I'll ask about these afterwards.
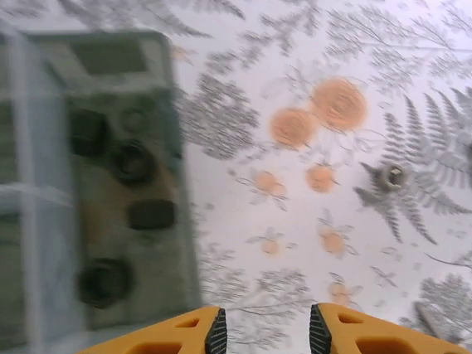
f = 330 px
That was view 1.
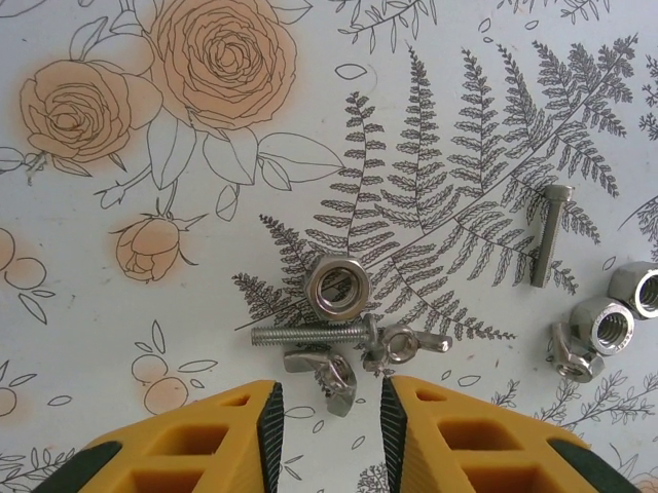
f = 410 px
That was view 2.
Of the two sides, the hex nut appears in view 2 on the right.
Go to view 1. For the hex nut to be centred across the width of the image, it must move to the right.
